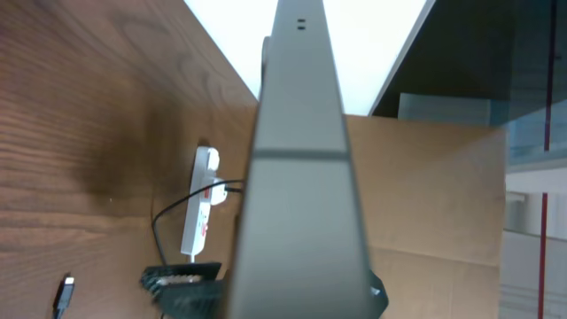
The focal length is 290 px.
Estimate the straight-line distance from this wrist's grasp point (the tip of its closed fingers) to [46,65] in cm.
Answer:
28.1

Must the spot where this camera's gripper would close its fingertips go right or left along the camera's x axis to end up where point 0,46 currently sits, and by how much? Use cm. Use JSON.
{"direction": "left", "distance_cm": 21.1}

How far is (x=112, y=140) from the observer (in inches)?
13.11

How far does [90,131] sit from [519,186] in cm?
312.9

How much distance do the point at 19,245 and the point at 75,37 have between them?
19.2 centimetres

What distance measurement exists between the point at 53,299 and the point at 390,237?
80.5cm

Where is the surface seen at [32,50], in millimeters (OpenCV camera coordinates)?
(-208, -90, 234)

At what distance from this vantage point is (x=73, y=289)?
30.5 cm

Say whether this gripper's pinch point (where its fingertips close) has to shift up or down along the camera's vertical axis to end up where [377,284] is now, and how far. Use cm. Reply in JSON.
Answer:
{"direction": "down", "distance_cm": 9.6}

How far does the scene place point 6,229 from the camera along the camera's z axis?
0.762 feet

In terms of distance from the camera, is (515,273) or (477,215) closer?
(477,215)

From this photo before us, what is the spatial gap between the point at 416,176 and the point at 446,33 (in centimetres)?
94.9

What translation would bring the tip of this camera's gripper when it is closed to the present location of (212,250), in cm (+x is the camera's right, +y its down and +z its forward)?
(-17.7, 18.5, 59.9)

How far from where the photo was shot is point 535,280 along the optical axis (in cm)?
262.8

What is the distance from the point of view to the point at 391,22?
465mm

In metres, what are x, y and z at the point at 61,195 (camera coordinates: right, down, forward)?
(-0.218, 0.035, 0.277)

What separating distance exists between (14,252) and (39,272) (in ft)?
0.115

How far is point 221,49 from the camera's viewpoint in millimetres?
602

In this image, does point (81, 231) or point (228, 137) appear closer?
point (81, 231)

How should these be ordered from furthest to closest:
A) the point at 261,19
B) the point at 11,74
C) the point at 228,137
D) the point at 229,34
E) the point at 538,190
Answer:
the point at 538,190 > the point at 228,137 > the point at 229,34 > the point at 261,19 > the point at 11,74

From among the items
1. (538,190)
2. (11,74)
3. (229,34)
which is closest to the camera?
(11,74)

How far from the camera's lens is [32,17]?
23.0cm

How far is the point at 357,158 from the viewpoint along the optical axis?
36.07 inches

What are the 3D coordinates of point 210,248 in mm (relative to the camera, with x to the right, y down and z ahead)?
(-180, 212, 686)

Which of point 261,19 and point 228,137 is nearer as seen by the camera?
point 261,19

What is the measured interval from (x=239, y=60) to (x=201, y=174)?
0.278 metres

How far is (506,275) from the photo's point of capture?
8.795 ft
